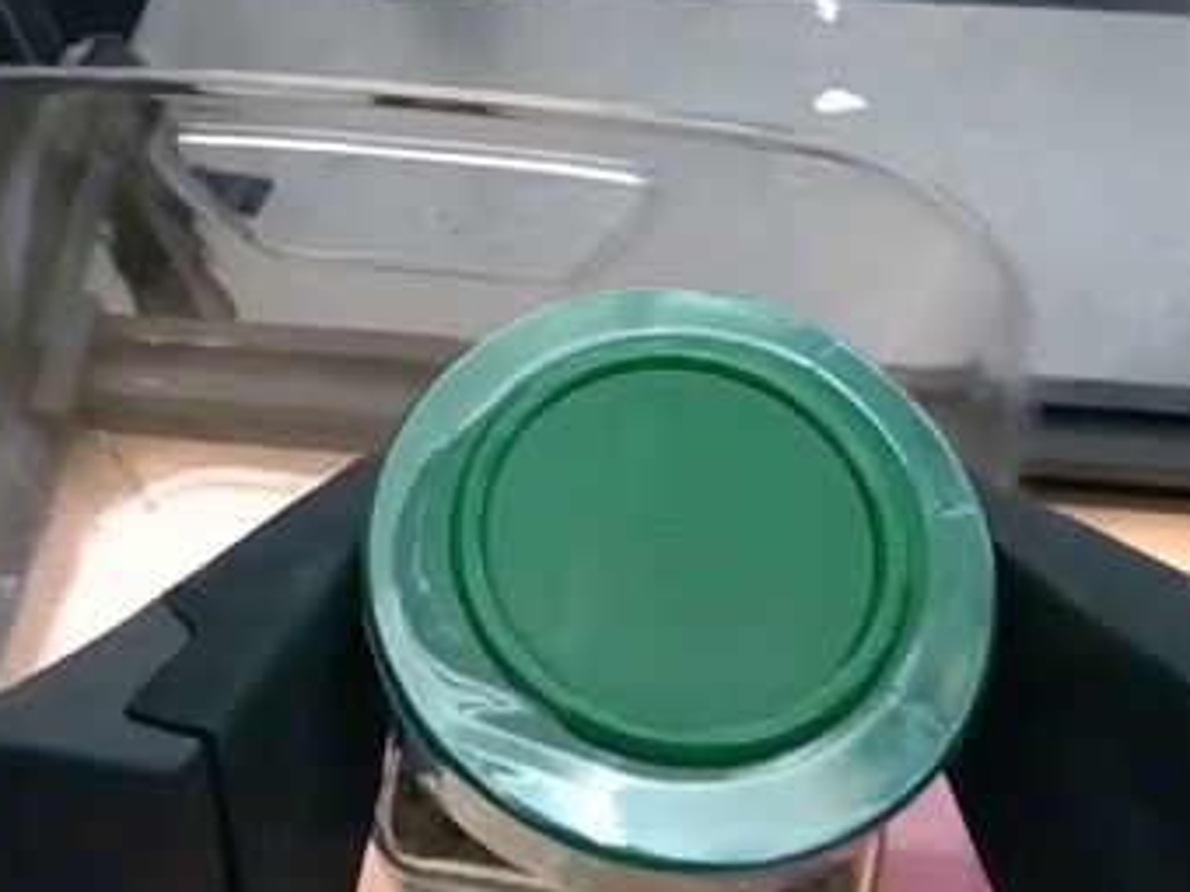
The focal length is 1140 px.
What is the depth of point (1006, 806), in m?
0.080
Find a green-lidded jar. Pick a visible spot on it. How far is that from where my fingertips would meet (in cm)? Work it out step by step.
Where the fingertips would meet: at (629, 513), depth ≈ 11.0 cm
Green-lidded jar: at (673, 564), depth ≈ 7.8 cm
Ahead = object depth - fingertip depth = 7.8 - 11.0 = -3.2 cm
Right of the fingertips ≈ 0.0 cm
Down from the fingertips ≈ -0.2 cm
Straight-line distance = sqrt(ahead^2 + right^2 + down^2) = sqrt((-3.2)^2 + 0.0^2 + (-0.2)^2) = 3.2 cm
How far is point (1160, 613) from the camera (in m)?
0.069
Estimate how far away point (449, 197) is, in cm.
17.4
